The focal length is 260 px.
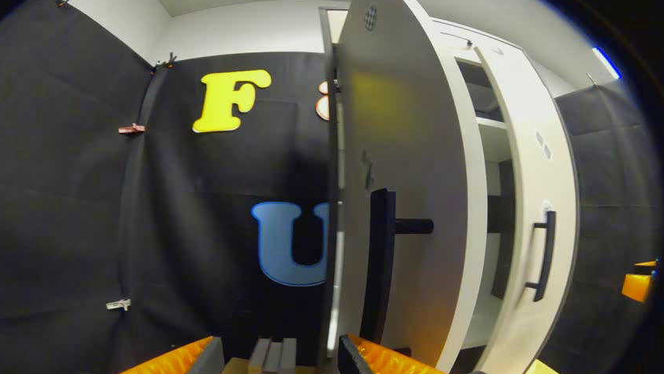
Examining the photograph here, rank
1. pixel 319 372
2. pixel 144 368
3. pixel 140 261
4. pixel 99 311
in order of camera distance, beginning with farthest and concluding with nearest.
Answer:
1. pixel 140 261
2. pixel 99 311
3. pixel 319 372
4. pixel 144 368

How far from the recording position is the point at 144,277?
0.675 meters

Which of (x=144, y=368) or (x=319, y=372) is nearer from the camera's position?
(x=144, y=368)

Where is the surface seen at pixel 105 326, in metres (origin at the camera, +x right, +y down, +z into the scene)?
(-0.737, 0.509, 0.452)

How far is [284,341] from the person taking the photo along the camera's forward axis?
1.795 feet

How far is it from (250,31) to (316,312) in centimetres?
146.5

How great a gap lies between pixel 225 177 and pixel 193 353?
0.830 meters

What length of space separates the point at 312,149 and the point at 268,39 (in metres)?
0.694

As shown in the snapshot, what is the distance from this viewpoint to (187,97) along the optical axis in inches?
34.09

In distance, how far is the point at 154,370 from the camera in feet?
0.206

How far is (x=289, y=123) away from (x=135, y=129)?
1.979 feet

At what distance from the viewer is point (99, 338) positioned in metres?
0.402

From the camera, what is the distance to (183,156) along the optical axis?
81.9 cm

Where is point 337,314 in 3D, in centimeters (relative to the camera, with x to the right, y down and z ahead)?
(1.7, 22.4, 35.1)

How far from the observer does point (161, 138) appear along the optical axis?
31.41 inches

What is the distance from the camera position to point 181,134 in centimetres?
83.0

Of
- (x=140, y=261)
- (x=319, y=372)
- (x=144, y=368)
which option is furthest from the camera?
(x=140, y=261)

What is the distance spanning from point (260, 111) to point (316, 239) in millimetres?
587

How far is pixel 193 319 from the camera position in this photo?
71.2 cm

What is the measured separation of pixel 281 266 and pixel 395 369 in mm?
802

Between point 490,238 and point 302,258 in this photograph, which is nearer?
point 490,238

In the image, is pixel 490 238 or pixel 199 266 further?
pixel 199 266

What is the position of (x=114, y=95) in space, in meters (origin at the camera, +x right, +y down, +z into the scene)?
(-0.755, -0.434, 0.612)
